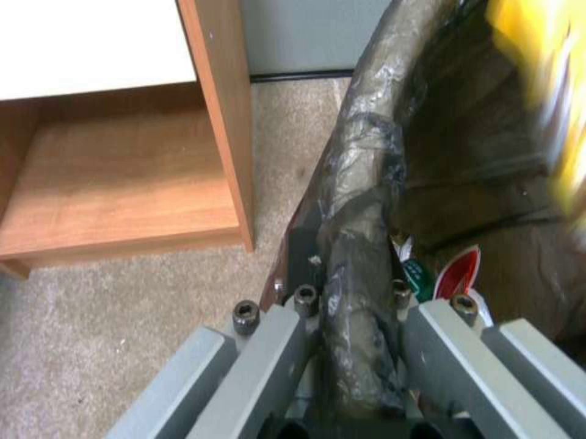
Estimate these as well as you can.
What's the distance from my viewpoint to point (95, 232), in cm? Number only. 44.8
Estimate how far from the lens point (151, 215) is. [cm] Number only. 45.9
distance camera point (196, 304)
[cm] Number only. 47.3
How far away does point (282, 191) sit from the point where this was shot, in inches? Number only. 21.8
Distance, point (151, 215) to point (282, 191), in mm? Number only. 224
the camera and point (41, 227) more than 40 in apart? nope
